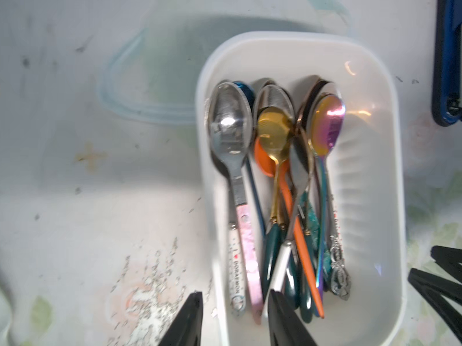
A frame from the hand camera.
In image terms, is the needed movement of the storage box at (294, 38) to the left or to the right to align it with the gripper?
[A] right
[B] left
B
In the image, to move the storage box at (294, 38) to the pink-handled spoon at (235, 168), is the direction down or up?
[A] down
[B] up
A
